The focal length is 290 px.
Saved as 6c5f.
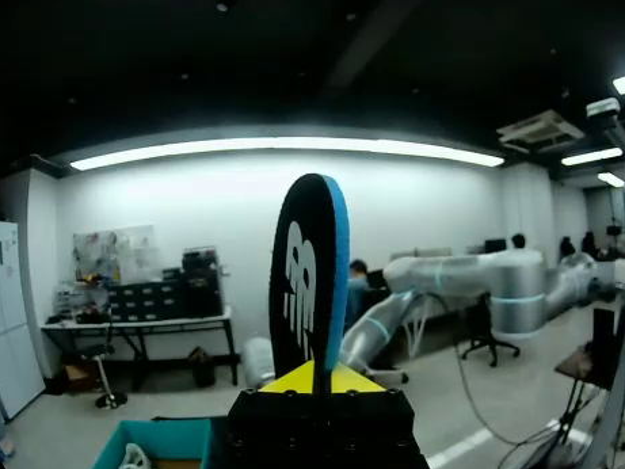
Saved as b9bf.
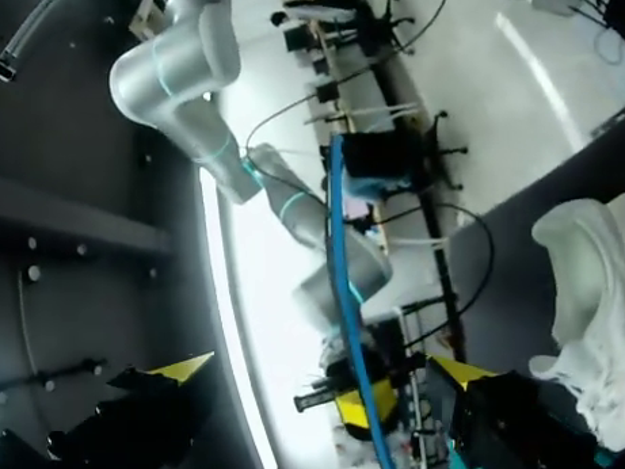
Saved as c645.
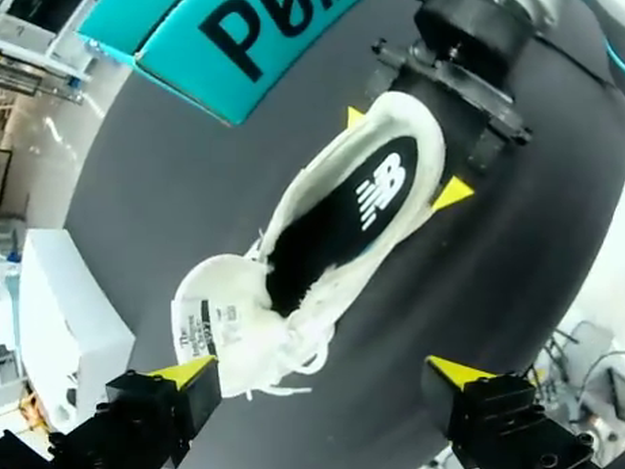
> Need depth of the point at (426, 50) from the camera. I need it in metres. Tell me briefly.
0.19 metres from the camera.
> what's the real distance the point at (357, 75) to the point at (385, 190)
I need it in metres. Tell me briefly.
Somewhere around 0.15 metres.
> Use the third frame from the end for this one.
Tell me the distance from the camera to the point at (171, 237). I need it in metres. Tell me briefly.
Somewhere near 2.94 metres.
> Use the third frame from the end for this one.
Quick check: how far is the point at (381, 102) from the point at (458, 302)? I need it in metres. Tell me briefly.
About 3.09 metres.
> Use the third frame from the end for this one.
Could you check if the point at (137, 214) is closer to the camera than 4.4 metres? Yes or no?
Yes.
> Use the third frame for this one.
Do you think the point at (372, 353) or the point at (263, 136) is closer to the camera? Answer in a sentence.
The point at (372, 353) sits closer.
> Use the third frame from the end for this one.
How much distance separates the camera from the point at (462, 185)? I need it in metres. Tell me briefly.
Around 4.00 metres.
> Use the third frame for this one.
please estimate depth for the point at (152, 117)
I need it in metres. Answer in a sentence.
The point at (152, 117) sits about 0.35 metres away.
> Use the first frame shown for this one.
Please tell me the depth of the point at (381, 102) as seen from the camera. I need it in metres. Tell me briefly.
About 3.35 metres.
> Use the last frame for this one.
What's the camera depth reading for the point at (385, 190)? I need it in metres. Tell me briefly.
0.21 metres.
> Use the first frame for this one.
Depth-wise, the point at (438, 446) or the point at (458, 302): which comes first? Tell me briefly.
Closer: the point at (438, 446)
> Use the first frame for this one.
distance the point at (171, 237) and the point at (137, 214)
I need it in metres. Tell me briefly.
Best guess: 0.53 metres.
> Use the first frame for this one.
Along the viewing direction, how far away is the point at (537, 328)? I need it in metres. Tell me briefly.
Estimated at 0.40 metres.
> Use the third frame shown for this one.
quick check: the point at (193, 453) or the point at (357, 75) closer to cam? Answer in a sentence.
The point at (357, 75) is in front.
